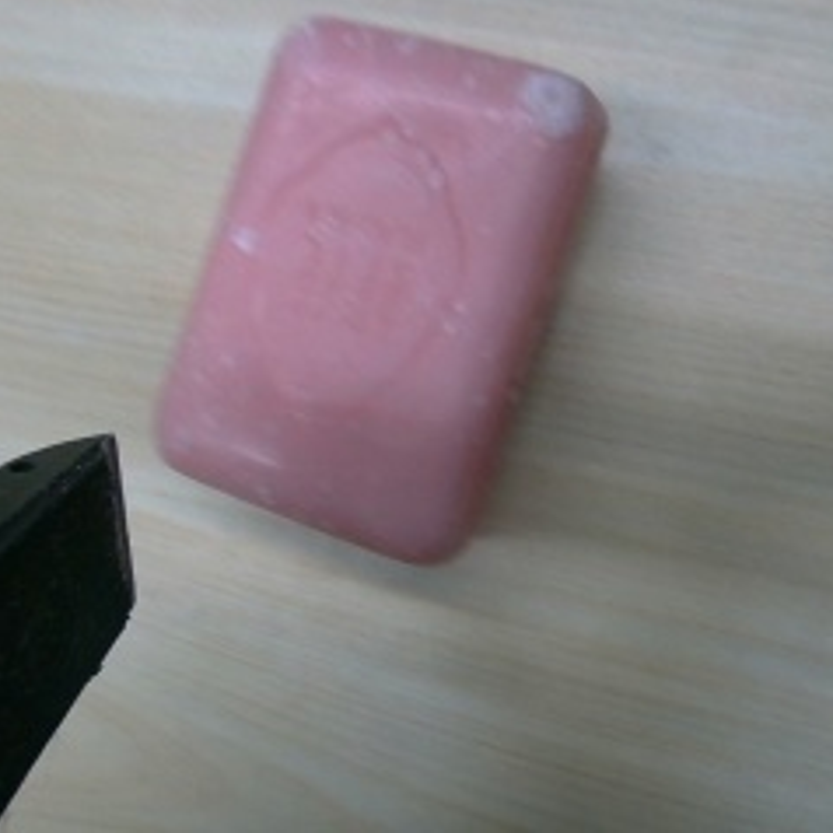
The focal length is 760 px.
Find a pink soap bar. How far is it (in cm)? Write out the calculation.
Pixel: (376, 295)
Edge pixels: (298, 520), (457, 49)
Span in pixels = √((457 − 298)² + (520 − 49)²) = 497 px
Physical span ≈ 7.5 cm
Depth = focal length × physical span ÷ span in pixels = 760 × 7.5 ÷ 497 = 11.5 cm
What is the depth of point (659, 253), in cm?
13.5
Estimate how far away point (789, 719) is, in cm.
12.7
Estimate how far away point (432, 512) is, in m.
0.11
